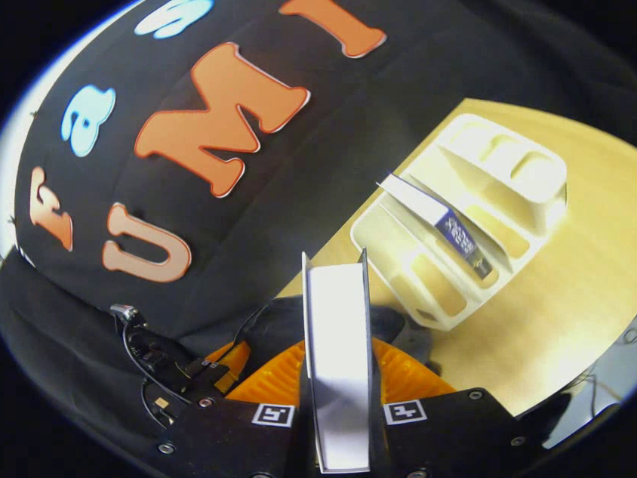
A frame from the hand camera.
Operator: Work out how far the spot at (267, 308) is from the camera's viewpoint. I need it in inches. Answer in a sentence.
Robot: The spot at (267, 308) has a depth from the camera of 14.6 inches.
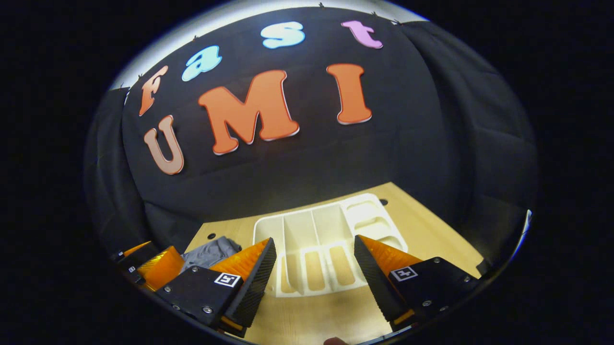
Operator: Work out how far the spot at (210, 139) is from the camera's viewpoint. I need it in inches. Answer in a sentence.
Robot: The spot at (210, 139) has a depth from the camera of 20.7 inches.
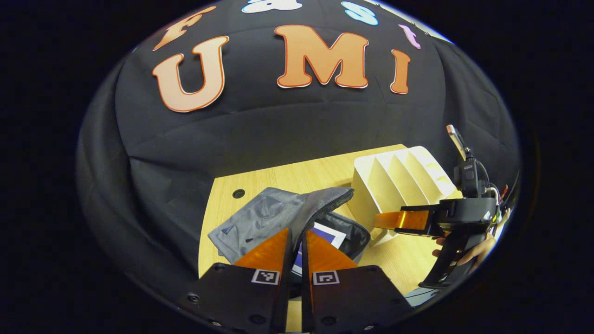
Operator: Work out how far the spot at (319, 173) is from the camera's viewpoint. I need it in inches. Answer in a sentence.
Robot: The spot at (319, 173) has a depth from the camera of 25.4 inches.
